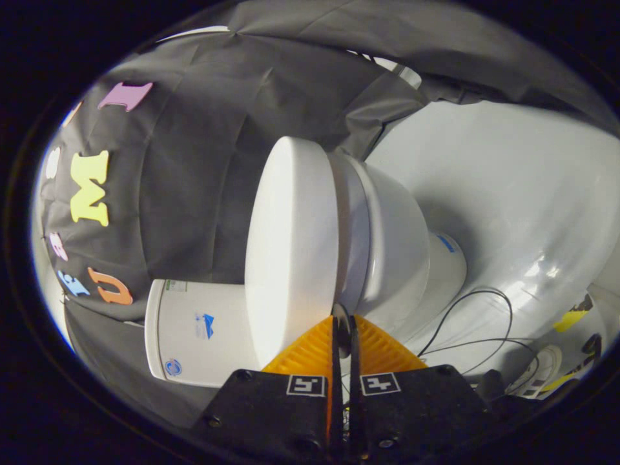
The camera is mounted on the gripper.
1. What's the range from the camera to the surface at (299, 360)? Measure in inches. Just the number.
3.4
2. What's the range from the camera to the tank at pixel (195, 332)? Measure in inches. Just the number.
15.9
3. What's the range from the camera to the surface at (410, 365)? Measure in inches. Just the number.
2.7
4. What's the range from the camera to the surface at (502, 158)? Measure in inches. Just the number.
10.8
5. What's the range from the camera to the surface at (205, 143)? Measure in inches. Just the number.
29.1
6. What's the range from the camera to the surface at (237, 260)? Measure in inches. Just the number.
44.7
